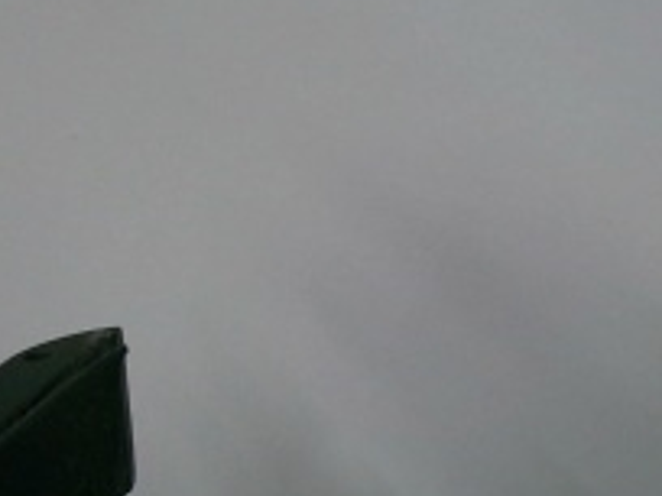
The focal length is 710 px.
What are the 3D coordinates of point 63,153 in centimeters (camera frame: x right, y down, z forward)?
(-7.2, -2.5, 20.3)

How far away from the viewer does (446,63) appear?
203 mm

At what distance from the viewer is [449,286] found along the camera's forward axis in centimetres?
15.6

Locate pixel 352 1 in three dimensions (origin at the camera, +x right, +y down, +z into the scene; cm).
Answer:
(0.7, -7.7, 22.7)

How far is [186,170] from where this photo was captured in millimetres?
192

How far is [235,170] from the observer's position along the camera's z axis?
18.9 centimetres

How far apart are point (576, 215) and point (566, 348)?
3.6 cm

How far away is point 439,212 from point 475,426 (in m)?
0.056

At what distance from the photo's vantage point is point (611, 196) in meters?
0.165

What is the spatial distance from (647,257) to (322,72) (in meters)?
0.106

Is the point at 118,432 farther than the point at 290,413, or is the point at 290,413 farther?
the point at 290,413

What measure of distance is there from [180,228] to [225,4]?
9.2 centimetres

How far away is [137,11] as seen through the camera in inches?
9.45

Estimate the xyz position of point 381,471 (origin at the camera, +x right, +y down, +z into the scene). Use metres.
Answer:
(0.010, 0.043, 0.133)

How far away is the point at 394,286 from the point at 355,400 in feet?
0.095

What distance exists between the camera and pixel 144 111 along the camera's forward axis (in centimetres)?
20.9

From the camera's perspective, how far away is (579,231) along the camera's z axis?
0.524ft

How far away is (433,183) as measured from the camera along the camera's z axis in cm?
17.6

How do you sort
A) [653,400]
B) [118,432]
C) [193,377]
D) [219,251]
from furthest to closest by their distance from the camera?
[219,251], [193,377], [653,400], [118,432]

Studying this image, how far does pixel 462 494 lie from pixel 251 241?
0.079 m

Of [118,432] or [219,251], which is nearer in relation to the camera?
[118,432]

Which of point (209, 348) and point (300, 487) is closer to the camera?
point (300, 487)

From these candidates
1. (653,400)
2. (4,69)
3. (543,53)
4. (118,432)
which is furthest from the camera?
(4,69)
